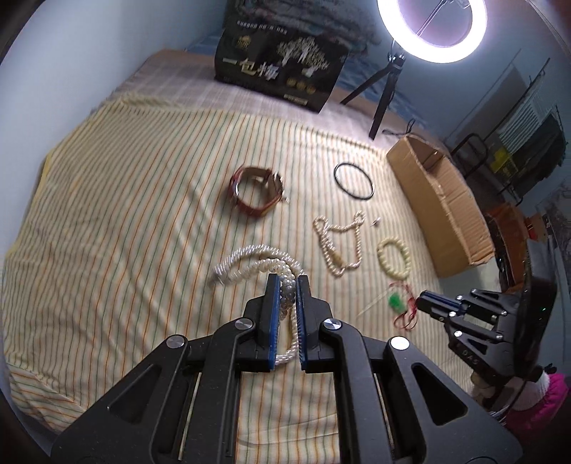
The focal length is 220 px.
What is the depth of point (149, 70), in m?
0.318
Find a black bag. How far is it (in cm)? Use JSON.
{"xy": [296, 66], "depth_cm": 32.6}
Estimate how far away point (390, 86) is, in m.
0.352
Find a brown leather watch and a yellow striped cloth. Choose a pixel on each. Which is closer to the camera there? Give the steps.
Brown leather watch: pixel (272, 181), depth ≈ 24.2 cm
Yellow striped cloth: pixel (131, 220), depth ≈ 18.2 cm
Comparison: 18.2 < 24.2
Closer: yellow striped cloth
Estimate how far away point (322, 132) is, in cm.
34.7
